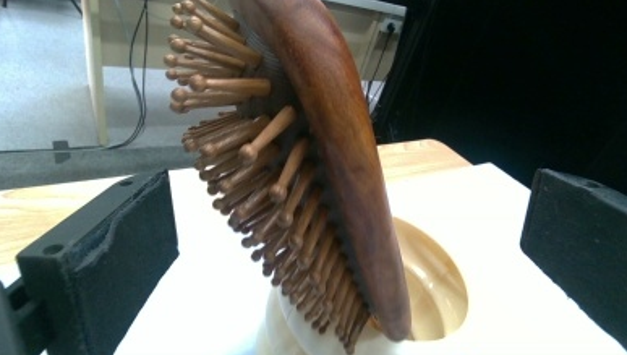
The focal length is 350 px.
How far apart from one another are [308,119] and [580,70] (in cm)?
117.9

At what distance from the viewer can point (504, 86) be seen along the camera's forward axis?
113.0 centimetres

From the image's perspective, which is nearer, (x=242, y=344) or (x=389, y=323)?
(x=389, y=323)

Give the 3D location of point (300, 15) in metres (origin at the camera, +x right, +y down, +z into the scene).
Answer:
(-0.002, -0.028, 0.061)

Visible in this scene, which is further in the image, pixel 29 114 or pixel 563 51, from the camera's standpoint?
pixel 29 114

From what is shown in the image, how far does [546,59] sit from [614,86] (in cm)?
18.8

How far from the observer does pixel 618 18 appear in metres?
0.872

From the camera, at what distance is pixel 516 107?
110.9 centimetres

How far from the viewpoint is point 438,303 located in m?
0.184

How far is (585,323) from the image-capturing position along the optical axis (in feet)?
1.035

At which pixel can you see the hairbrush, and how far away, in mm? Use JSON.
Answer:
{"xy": [332, 143], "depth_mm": 66}

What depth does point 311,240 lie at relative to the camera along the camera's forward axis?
0.263ft

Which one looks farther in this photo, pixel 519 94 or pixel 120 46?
pixel 120 46

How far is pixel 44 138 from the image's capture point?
136.2 cm

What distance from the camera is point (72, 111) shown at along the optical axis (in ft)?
5.084

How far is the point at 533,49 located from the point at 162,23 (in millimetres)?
1207

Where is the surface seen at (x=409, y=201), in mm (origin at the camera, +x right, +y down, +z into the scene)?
(108, 28, 400)

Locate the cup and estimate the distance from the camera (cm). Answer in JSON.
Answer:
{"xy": [441, 286], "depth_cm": 18.6}

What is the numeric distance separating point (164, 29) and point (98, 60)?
259 mm
